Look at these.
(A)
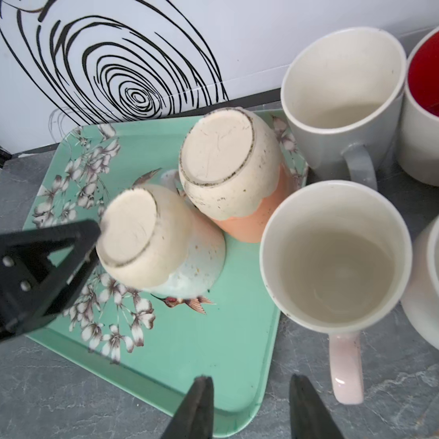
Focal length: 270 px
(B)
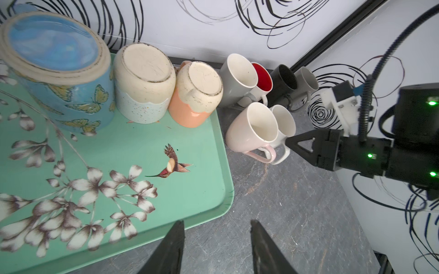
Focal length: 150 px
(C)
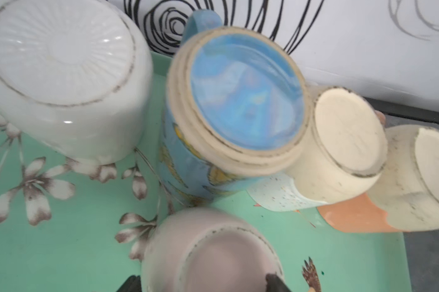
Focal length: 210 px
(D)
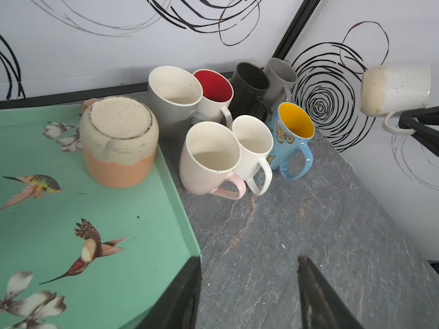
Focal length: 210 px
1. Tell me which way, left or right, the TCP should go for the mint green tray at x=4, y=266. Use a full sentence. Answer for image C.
Measured against the claw, the mint green tray at x=4, y=266 lies left.
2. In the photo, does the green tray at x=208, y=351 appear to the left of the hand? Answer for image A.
Yes
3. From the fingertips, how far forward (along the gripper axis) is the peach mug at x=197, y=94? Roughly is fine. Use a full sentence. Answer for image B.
The gripper's remaining advance to be level with the peach mug at x=197, y=94 is 19 centimeters.
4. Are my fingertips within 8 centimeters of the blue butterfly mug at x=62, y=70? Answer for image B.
No
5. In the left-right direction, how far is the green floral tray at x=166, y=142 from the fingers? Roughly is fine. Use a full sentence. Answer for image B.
The side offset from the fingertips to the green floral tray at x=166, y=142 works out to 10 centimeters left.
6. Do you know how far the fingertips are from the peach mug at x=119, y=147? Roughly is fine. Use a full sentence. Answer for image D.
The peach mug at x=119, y=147 sits 22 centimeters from the gripper's fingertips.
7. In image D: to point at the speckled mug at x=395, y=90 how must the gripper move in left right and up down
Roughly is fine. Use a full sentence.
Depth aside, aligning with the speckled mug at x=395, y=90 needs a move of 23 centimeters right and 1 centimeter up.
